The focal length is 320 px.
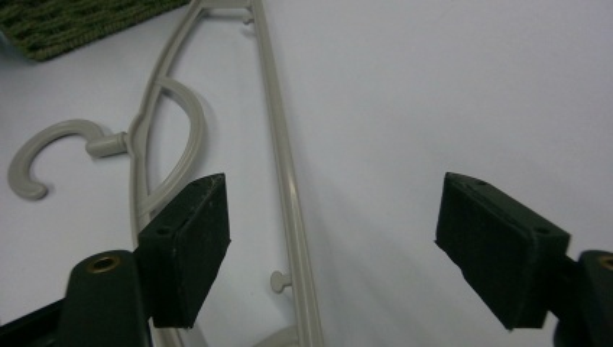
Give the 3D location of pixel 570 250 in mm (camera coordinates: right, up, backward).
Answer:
(136, -40, -161)

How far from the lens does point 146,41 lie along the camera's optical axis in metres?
0.284

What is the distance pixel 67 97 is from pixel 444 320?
30.6 centimetres

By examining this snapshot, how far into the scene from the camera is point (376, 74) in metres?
0.241

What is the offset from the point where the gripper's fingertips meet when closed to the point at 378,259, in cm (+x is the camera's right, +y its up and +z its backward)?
(2.9, -3.9, -5.3)

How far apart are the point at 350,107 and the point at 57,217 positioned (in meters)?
0.201

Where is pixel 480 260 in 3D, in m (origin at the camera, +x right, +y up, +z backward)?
(0.046, -0.023, -0.082)

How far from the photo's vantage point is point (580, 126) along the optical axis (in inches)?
7.95

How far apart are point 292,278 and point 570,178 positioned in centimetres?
17.1

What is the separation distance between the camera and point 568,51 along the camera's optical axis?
0.240m

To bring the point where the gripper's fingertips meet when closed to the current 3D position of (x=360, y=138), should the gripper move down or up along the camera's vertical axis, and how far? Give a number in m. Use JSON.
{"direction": "up", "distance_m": 0.030}

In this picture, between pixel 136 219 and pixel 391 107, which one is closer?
pixel 136 219

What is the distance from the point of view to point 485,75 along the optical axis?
0.764ft

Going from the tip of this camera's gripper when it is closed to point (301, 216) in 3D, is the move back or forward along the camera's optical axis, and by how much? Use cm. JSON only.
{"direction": "forward", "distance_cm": 6.9}

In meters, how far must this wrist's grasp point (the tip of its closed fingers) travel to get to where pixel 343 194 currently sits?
0.076

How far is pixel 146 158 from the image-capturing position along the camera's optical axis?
0.211m

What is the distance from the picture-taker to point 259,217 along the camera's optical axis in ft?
0.599

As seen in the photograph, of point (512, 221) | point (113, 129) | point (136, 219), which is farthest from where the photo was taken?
point (113, 129)

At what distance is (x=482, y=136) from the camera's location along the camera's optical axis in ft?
0.667

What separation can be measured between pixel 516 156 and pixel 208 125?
20.4 centimetres

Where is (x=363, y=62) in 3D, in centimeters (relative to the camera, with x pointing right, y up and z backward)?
(4.6, 8.8, -24.9)

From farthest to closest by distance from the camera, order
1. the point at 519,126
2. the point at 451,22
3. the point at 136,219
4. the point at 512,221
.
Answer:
1. the point at 451,22
2. the point at 519,126
3. the point at 136,219
4. the point at 512,221

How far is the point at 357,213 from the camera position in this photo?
180 mm

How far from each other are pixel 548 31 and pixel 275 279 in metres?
0.290

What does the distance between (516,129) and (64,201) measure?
0.295m

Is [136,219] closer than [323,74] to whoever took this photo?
Yes

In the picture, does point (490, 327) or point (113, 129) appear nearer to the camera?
point (490, 327)
